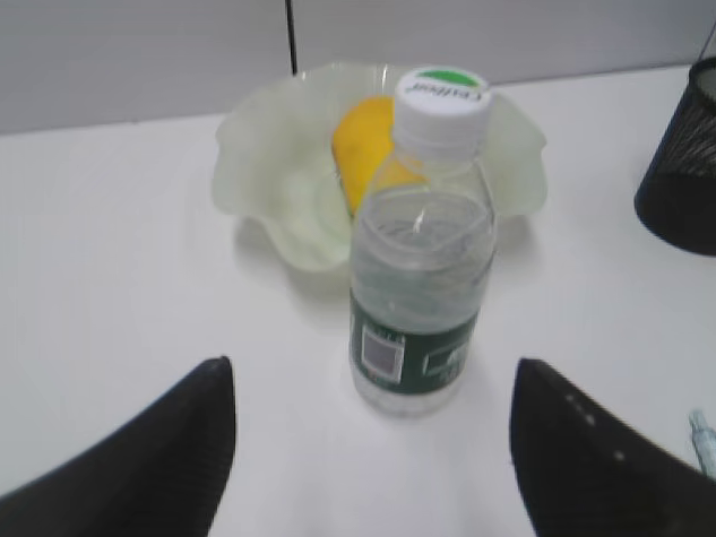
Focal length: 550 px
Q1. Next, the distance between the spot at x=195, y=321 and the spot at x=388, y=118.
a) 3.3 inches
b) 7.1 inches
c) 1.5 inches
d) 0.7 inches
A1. b) 7.1 inches

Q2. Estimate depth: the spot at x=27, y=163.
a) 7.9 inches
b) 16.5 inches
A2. b) 16.5 inches

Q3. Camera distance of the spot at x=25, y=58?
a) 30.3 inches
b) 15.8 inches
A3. b) 15.8 inches

